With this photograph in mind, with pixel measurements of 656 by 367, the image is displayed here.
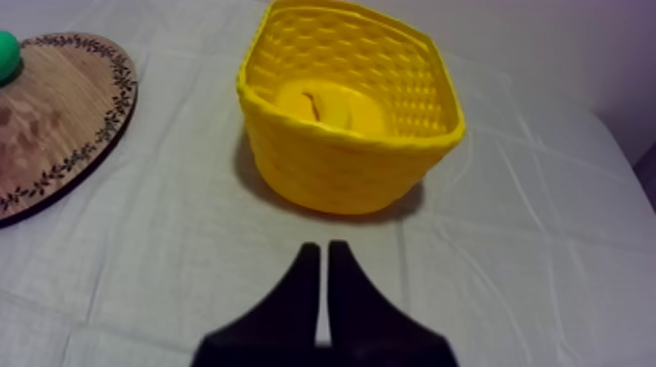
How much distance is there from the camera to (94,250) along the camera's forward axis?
242mm

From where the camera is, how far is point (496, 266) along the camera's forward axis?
34.4 centimetres

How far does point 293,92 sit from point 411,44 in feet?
0.469

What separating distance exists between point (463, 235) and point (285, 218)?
0.174m

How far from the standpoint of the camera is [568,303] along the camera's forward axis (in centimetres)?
33.8

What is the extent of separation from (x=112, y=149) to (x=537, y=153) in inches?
21.24

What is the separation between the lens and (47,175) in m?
0.259

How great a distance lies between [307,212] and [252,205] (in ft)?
0.157

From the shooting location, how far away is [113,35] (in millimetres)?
416

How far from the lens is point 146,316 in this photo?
0.743 feet

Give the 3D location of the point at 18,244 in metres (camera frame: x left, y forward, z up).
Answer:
(0.255, 0.219, -0.047)

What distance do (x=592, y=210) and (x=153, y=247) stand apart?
54.4 cm

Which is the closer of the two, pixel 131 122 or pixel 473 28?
pixel 131 122

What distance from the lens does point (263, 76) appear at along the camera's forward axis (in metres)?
0.343

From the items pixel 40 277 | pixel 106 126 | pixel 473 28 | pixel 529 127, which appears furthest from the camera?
pixel 473 28

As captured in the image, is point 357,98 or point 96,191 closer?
point 96,191

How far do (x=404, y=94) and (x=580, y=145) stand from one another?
0.397 m

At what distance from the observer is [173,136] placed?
336 millimetres

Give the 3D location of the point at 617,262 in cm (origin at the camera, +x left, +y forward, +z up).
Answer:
(-37.8, 40.6, -10.5)

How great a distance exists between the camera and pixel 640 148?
0.778 meters

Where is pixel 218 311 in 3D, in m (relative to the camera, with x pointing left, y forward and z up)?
(0.085, 0.246, -0.089)

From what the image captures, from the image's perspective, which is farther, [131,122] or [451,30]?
[451,30]

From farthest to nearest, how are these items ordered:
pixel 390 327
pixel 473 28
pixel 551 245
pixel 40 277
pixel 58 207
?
pixel 473 28 → pixel 551 245 → pixel 58 207 → pixel 40 277 → pixel 390 327
